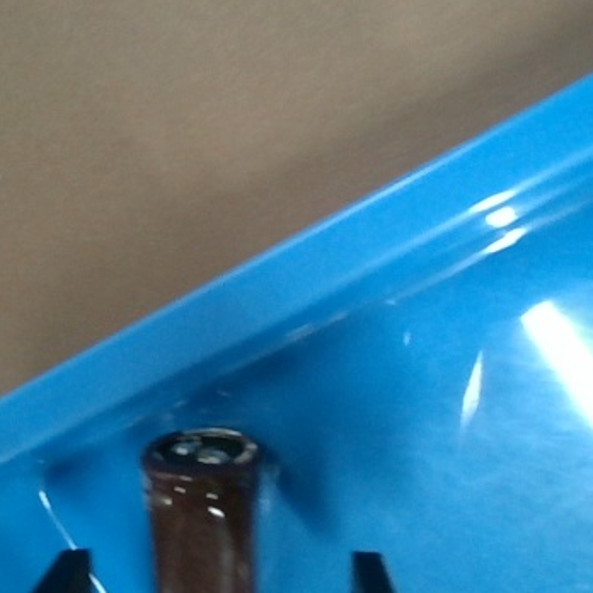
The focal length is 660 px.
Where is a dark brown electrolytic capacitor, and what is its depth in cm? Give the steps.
Position in the image: (200, 471)
Opposite edges: (156, 567), (252, 558)
Span in pixels = sqrt((252 - 156)**2 + (567 - 558)**2) = 96 px
Actual span ~ 2.3 cm
Distance = focal length * actual span / span in pixels = 660 * 2.3 / 96 = 15.8 cm
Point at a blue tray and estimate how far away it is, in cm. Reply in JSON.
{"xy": [515, 377], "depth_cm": 15.6}
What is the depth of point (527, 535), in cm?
16.7
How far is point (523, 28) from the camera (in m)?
0.14
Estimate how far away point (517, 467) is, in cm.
16.2
